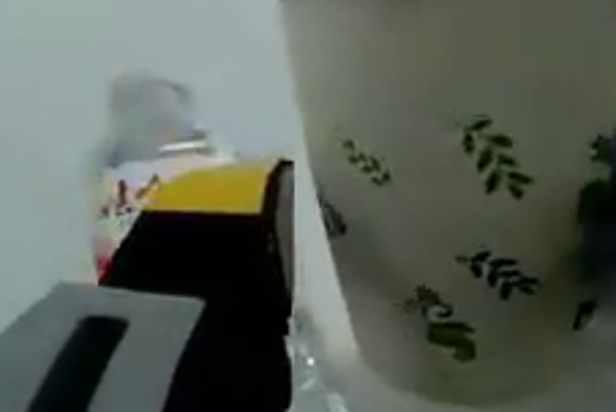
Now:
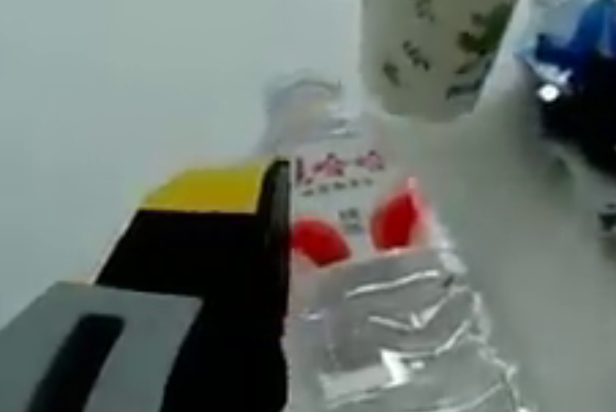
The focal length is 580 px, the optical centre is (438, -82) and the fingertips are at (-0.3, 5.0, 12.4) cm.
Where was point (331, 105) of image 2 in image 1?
[178, 106]
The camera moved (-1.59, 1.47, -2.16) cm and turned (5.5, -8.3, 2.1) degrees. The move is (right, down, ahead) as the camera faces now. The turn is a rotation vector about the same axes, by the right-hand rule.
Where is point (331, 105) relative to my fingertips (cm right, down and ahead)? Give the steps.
In image 1: (178, 106)
Lens distortion: too large to triangulate
Depth by eye ≈ 19.9 cm
Right of the camera ≈ -3.9 cm
Down from the camera ≈ 6.7 cm
Offset = (right, down, depth) − fingertips = (-3.9, 6.7, 19.9) − (-0.3, 5.0, 12.4) = (-3.6, 1.7, 7.5) cm
If I closed now, would that point be between the fingertips? no
